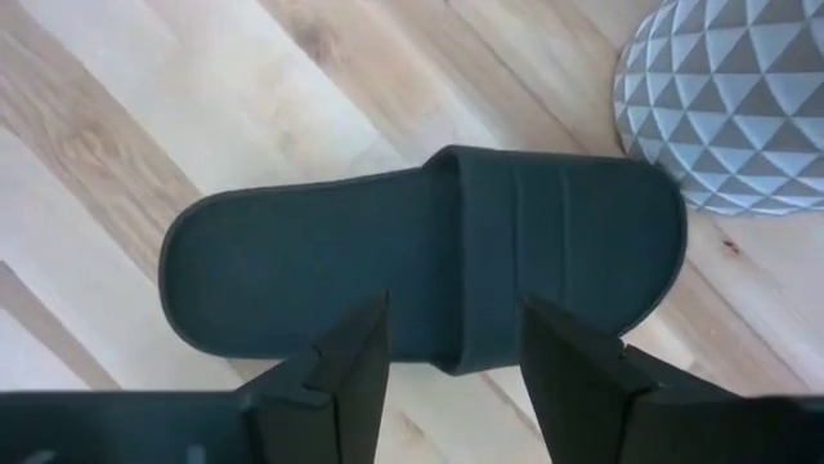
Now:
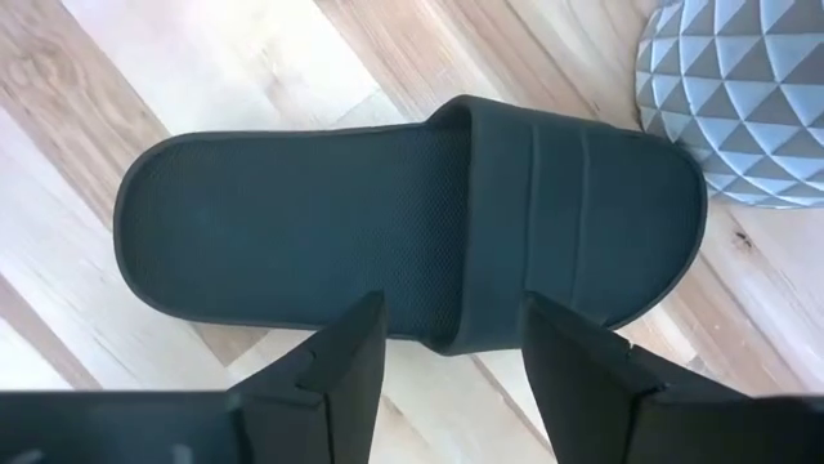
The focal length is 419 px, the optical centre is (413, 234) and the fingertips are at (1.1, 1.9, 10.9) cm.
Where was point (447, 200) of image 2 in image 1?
[446, 236]
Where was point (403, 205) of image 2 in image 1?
[408, 243]
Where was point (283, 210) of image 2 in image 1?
[304, 255]
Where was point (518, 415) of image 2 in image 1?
[529, 427]
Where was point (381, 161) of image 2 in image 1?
[386, 205]
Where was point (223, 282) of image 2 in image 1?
[254, 322]
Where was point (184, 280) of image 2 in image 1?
[222, 322]
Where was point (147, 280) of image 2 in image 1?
[190, 325]
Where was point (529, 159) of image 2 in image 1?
[512, 197]
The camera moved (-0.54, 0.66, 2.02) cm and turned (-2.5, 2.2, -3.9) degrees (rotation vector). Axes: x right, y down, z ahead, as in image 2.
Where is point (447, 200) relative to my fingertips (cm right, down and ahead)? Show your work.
Match in image 1: (446, 236)
Lens distortion: small
Without the rotation = (446, 236) rotated by (2.5, -2.2, 3.9) degrees = (430, 219)
Disparity in y = 219 − 200 = 19 px
Pixels from centre = 219 − 234 = -15 px
Depth = (focal length × move down − pixels from centre × move ahead) ÷ disparity = (419 × 0.66 − (-15) × 2.02) ÷ 19 = (276.54 − (-30.3)) ÷ 19 = 306.84 ÷ 19 = 16.1 cm
Right of the camera = (x − centre x) × depth ÷ focal length = (447 − 413) × 16.1 ÷ 419 = 1.3 cm
Down from the camera = (y − centre y) × depth ÷ focal length = (200 − 234) × 16.1 ÷ 419 = -1.3 cm
Offset = (right, down, depth) − fingertips = (1.3, -1.3, 16.1) − (1.1, 1.9, 10.9) = (0.2, -3.2, 5.2) cm
Between the fingers? no
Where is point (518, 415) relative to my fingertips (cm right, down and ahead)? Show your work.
Match in image 1: (529, 427)
Lens distortion: small
Without the rotation = (529, 427) rotated by (2.5, -2.2, 3.9) degrees = (497, 410)
Disparity in x = 497 − 518 = -21 px
Pixels from centre = 497 − 413 = 84 px
Depth = (focal length × move right − pixels from centre × move ahead) ÷ disparity = (419 × (-0.54) − 84 × 2.02) ÷ (-21) = (-226.26 − 169.68) ÷ (-21) = -395.94 ÷ (-21) = 18.9 cm
Right of the camera = (x − centre x) × depth ÷ focal length = (518 − 413) × 18.9 ÷ 419 = 4.7 cm
Down from the camera = (y − centre y) × depth ÷ focal length = (415 − 234) × 18.9 ÷ 419 = 8.2 cm
Offset = (right, down, depth) − fingertips = (4.7, 8.2, 18.9) − (1.1, 1.9, 10.9) = (3.6, 6.3, 8.0) cm
Between the fingers? no
